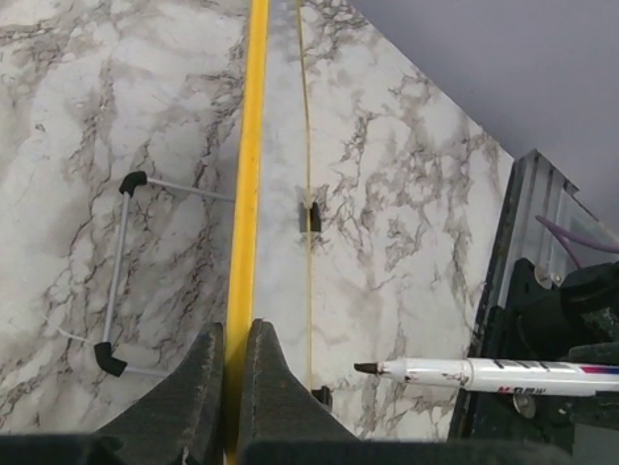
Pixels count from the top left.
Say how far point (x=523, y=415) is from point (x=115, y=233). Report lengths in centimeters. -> 41.4 centimeters
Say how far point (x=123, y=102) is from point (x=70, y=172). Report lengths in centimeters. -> 8.7 centimeters
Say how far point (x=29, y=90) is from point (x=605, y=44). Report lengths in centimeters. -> 64.0 centimeters
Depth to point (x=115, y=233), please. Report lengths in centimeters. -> 40.3 centimeters
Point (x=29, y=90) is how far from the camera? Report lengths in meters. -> 0.417 meters
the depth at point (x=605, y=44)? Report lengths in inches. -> 28.0 inches
